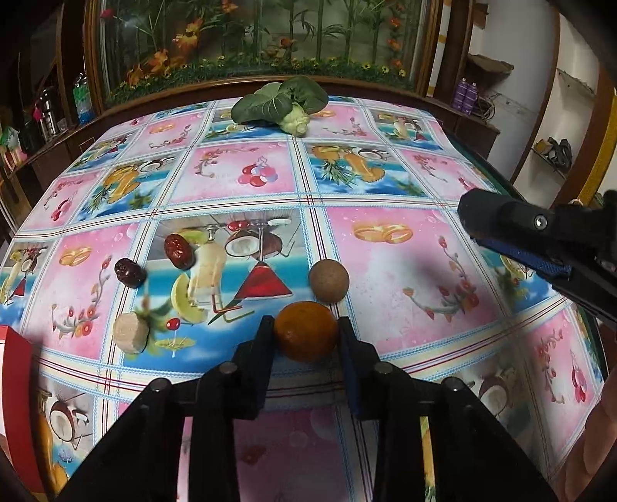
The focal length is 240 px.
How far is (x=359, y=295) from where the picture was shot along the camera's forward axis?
5.80 inches

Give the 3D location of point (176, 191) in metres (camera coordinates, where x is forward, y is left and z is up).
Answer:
(0.207, 0.130, 0.070)

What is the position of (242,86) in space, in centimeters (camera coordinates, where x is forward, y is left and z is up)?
(84.9, 29.4, 80.3)

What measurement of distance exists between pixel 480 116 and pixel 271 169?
150.1 cm

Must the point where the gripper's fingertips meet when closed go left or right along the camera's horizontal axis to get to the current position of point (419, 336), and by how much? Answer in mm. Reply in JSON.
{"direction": "right", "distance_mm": 71}

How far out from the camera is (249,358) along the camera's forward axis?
3.33 inches

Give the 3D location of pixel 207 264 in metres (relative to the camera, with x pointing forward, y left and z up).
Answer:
(0.154, 0.068, -0.002)

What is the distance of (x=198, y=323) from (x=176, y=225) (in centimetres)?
9.4

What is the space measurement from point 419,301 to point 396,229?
0.069m

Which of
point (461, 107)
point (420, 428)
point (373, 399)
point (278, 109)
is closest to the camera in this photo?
point (420, 428)

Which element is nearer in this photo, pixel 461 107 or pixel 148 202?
pixel 148 202

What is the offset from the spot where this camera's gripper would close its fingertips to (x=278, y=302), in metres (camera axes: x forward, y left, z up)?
(0.010, 0.016, 0.010)

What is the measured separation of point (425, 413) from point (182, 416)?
85 mm

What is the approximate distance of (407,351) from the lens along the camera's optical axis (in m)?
0.124

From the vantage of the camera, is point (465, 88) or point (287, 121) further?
point (465, 88)

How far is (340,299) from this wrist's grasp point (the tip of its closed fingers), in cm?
2.4

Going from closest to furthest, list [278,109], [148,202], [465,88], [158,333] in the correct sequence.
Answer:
1. [158,333]
2. [148,202]
3. [278,109]
4. [465,88]

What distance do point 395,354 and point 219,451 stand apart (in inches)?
4.32

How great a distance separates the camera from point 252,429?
93 millimetres

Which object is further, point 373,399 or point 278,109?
point 278,109

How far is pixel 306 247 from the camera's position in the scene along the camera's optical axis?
0.170 meters

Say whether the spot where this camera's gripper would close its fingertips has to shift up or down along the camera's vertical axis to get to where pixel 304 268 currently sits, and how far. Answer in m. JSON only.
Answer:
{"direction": "up", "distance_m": 0.030}

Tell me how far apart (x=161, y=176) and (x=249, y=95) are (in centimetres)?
18.1

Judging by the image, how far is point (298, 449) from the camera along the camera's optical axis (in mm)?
88

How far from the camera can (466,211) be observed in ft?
0.264

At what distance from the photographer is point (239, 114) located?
0.300 m

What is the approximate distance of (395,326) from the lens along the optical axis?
0.442ft
